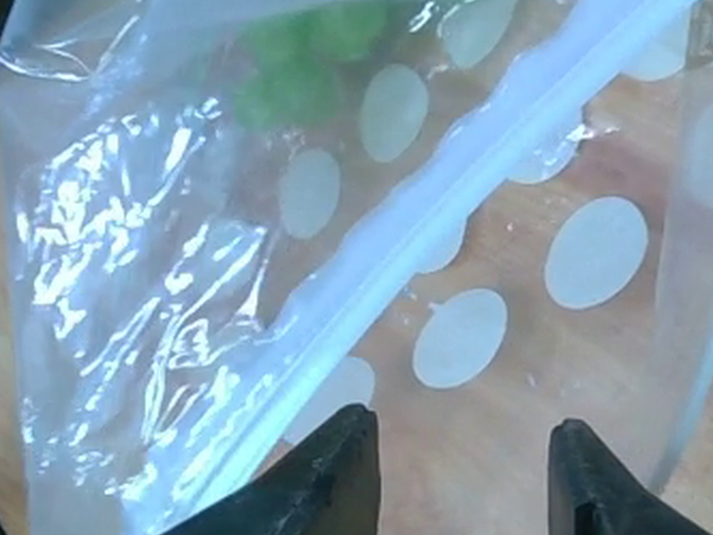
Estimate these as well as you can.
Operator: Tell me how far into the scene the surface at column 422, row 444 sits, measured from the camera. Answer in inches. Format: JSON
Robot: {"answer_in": 10.1}
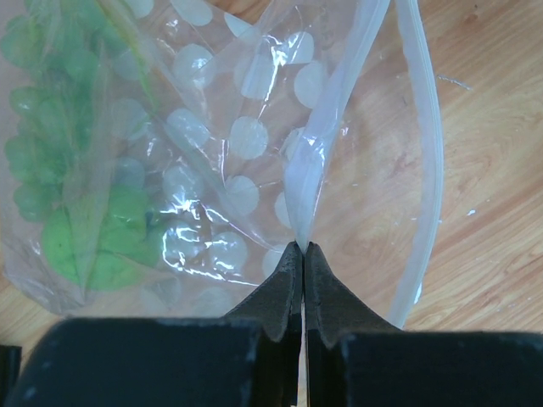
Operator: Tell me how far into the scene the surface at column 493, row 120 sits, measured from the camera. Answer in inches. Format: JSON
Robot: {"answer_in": 10.1}
